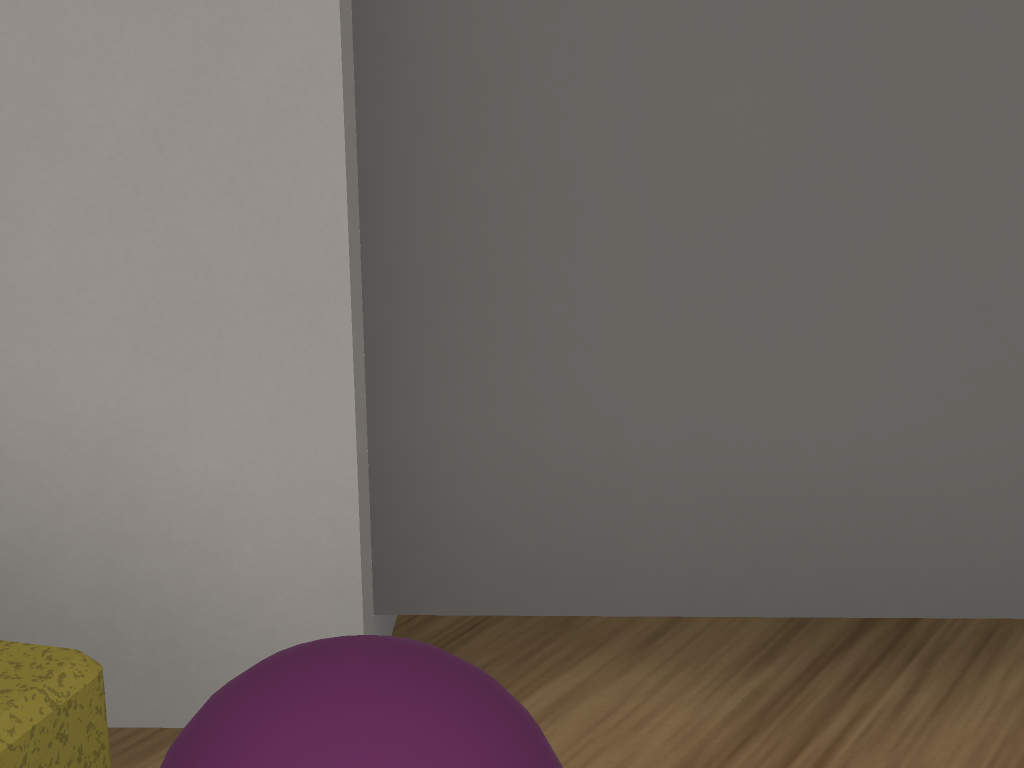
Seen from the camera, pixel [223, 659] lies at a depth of 7.6 inches.
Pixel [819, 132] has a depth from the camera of 7.5 inches.
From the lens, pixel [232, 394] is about 7.3 inches away.
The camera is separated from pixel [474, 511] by 8.0 inches.
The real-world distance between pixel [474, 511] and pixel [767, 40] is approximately 3.0 inches.
